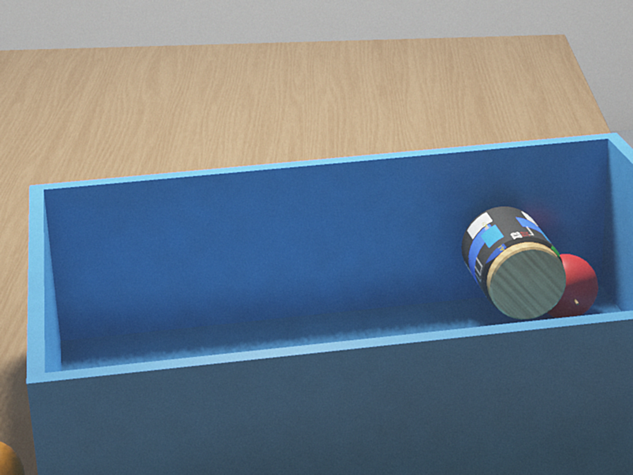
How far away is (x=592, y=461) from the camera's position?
1269mm

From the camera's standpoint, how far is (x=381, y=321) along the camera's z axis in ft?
5.222

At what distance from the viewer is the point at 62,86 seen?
91.80 inches

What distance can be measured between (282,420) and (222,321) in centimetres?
40.1

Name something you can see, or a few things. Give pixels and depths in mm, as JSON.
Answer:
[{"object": "jar", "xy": [513, 263], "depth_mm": 1474}]

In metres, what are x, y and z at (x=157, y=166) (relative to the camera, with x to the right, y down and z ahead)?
(-0.207, -0.092, 2.018)

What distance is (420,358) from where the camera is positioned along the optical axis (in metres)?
1.204

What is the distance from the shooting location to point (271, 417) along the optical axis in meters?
1.203

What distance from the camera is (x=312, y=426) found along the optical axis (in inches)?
47.73

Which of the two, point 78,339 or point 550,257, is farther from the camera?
point 78,339

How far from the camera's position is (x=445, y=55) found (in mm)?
2414

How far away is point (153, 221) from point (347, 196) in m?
0.197

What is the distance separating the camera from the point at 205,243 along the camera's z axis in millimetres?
1558

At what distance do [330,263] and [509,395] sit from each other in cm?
39.8

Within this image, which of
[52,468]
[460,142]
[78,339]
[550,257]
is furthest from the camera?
[460,142]

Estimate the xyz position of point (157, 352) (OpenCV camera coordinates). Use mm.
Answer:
(-159, 115, 1546)

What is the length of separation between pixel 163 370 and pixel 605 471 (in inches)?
15.00

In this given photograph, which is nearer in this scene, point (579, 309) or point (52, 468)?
point (52, 468)
